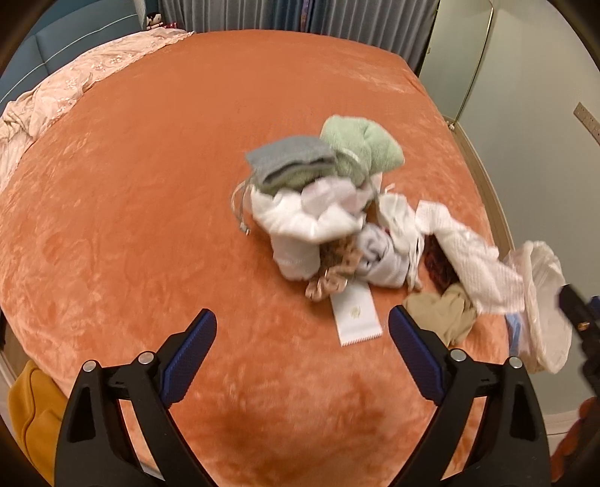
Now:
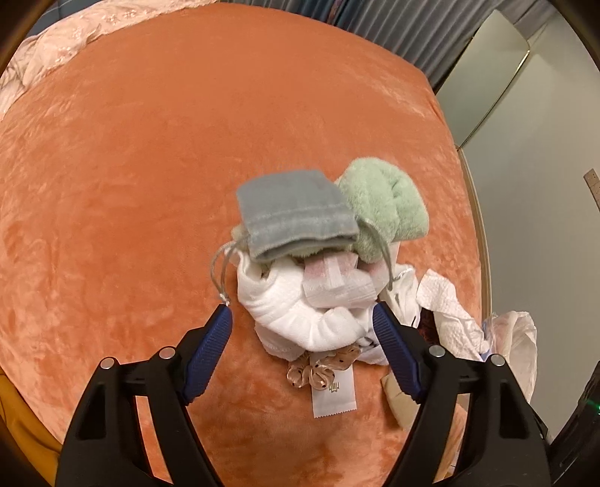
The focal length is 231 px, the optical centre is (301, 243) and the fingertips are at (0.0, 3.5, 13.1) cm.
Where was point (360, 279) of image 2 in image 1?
[344, 185]
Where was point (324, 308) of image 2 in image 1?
[320, 211]
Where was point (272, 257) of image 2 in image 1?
[275, 183]
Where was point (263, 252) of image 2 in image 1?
[266, 177]
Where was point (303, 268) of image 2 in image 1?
[300, 192]
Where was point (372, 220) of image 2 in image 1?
[346, 148]
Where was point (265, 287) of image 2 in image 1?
[273, 204]
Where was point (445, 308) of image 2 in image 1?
[440, 224]
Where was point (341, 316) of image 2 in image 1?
[332, 208]
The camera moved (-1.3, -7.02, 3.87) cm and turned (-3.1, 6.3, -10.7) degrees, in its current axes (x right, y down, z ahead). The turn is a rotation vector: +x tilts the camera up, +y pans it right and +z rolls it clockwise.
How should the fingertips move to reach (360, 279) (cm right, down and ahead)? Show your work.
In image 1: (344, 185)
Lens distortion: small
Without the rotation = (344, 185) rotated by (3.1, -6.3, 10.7) degrees = (330, 179)
Disparity in y = 179 - 279 = -100 px
Pixels from centre = 179 - 243 = -64 px
Depth = (focal length · move down - pixels from centre · move ahead) / disparity = (231 · (-7.02) - (-64) · 3.87) / (-100) = (-1621.62 - (-247.68)) / (-100) = -1373.94 / (-100) = 13.7 cm
Right of the camera = (x - centre x) · depth / focal length = (360 - 301) · 13.7 / 231 = 3.5 cm
Down from the camera = (y - centre y) · depth / focal length = (279 - 243) · 13.7 / 231 = 2.1 cm
Offset = (right, down, depth) - fingertips = (3.5, 2.1, 13.7) - (0.0, 3.5, 13.1) = (3.5, -1.4, 0.6) cm
Would the fingertips close on that exact spot? maybe
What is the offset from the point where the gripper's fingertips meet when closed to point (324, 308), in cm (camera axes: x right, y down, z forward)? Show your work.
In image 1: (320, 211)
Lens distortion: small
Without the rotation = (320, 211) rotated by (3.1, -6.3, 10.7) degrees = (302, 200)
Disparity in y = 200 - 308 = -108 px
Pixels from centre = 200 - 243 = -43 px
Depth = (focal length · move down - pixels from centre · move ahead) / disparity = (231 · (-7.02) - (-43) · 3.87) / (-108) = (-1621.62 - (-166.41)) / (-108) = -1455.21 / (-108) = 13.5 cm
Right of the camera = (x - centre x) · depth / focal length = (324 - 301) · 13.5 / 231 = 1.3 cm
Down from the camera = (y - centre y) · depth / focal length = (308 - 243) · 13.5 / 231 = 3.8 cm
Offset = (right, down, depth) - fingertips = (1.3, 3.8, 13.5) - (0.0, 3.5, 13.1) = (1.3, 0.3, 0.4) cm
Would the fingertips close on that exact spot? yes
